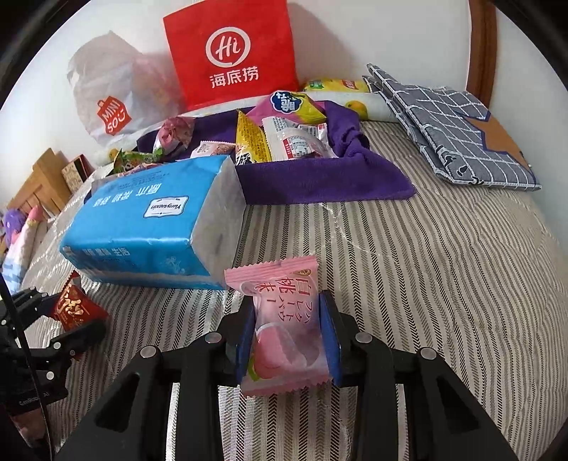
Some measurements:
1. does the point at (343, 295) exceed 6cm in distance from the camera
yes
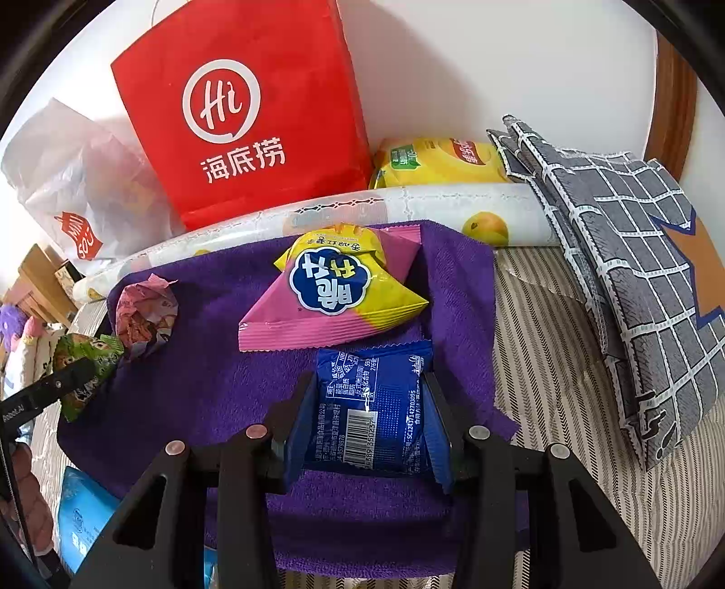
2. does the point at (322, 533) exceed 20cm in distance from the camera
no
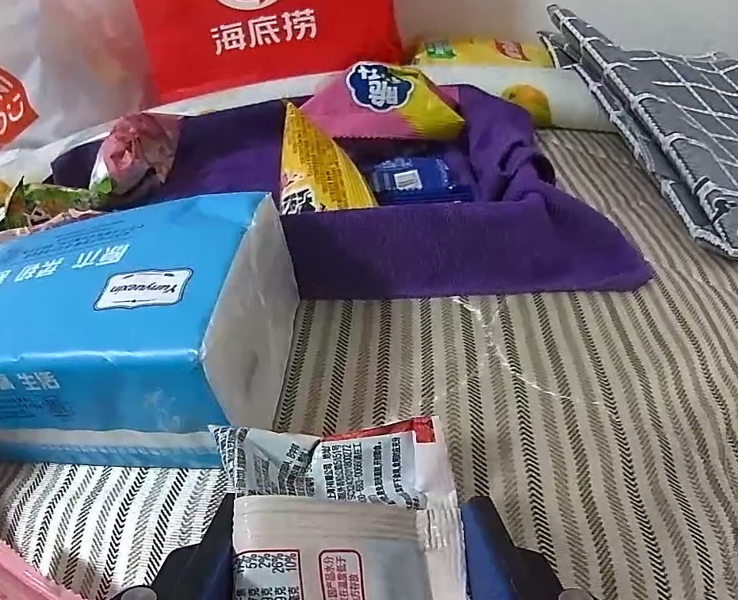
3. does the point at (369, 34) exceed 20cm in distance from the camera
yes
